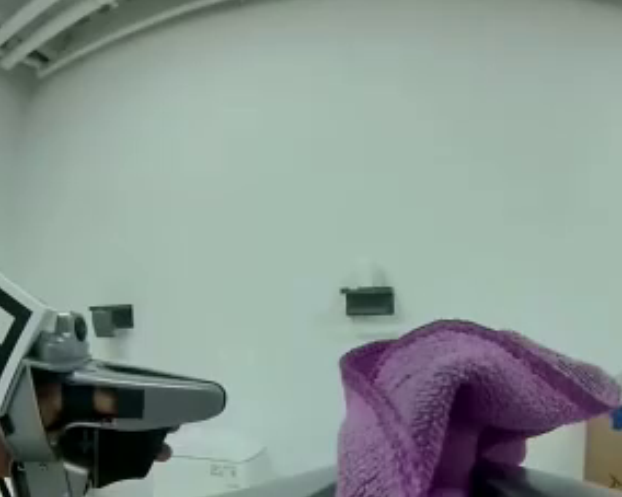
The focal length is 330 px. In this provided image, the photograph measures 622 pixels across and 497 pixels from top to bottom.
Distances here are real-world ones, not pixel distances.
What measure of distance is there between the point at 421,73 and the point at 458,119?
0.221 metres

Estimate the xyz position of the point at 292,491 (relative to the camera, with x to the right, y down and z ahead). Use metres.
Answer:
(-0.009, 0.064, 0.077)

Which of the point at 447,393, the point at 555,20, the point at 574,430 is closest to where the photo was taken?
the point at 447,393

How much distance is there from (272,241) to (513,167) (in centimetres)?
82.0

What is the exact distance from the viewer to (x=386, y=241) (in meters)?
1.018

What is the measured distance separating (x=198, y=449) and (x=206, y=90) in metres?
1.240

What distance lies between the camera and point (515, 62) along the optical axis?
0.982 meters

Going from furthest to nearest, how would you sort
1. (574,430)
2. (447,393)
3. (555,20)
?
(555,20), (574,430), (447,393)

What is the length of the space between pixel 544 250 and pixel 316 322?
0.764 metres

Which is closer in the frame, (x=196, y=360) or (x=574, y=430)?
(x=574, y=430)

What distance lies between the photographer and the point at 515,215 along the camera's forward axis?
903mm

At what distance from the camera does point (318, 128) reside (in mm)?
1149

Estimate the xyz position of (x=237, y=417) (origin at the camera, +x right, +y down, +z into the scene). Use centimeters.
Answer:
(-28.0, 56.0, 109.5)

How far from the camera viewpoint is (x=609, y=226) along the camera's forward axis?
0.790 m

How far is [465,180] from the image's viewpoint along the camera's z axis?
3.187ft

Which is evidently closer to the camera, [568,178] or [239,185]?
[568,178]

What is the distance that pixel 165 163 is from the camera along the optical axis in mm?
1331

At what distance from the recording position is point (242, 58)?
1305 millimetres

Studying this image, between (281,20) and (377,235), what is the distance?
96.9cm

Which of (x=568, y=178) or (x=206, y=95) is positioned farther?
(x=206, y=95)

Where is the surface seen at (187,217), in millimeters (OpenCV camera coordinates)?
(-444, -114, 1258)

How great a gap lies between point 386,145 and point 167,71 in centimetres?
102.3

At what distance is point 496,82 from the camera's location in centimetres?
99.3
